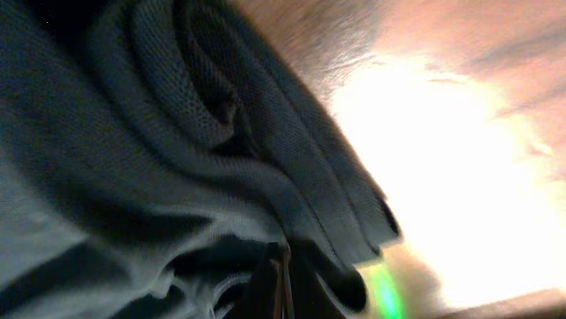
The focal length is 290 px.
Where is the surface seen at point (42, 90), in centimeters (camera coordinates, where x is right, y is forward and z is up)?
(-6.2, 7.4, 1.7)

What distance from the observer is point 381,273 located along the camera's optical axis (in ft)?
0.439

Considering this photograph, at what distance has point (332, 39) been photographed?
0.236 ft

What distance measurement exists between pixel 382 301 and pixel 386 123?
0.357ft

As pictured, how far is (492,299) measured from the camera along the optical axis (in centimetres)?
14.4

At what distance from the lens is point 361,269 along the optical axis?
0.132 meters

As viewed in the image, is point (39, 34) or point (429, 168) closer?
point (39, 34)

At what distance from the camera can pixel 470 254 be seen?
12.3 centimetres

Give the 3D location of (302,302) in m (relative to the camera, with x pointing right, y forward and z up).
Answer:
(0.005, 0.060, -0.030)

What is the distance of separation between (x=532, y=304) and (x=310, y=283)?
15.2cm

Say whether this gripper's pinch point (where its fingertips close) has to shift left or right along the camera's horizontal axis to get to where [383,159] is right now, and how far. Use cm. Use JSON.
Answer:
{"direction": "right", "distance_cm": 3.4}

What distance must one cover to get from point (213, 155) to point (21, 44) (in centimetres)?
5.2

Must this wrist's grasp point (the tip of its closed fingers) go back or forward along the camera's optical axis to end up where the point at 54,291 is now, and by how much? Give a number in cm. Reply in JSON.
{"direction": "forward", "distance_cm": 2.1}

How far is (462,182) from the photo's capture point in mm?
99

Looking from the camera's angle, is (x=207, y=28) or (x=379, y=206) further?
(x=379, y=206)

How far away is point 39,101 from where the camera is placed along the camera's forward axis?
0.075 meters

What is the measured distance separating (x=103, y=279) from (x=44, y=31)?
0.091 meters

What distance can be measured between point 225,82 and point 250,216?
4.4cm

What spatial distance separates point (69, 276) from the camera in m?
0.114

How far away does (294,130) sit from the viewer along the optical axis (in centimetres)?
8.6

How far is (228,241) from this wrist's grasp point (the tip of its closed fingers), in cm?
2.4

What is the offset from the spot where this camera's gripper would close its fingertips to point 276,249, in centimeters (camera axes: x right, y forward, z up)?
(-0.1, -0.7, 0.7)

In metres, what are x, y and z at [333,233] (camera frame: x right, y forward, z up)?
(0.020, 0.105, -0.027)

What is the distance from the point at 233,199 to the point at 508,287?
14.1 centimetres
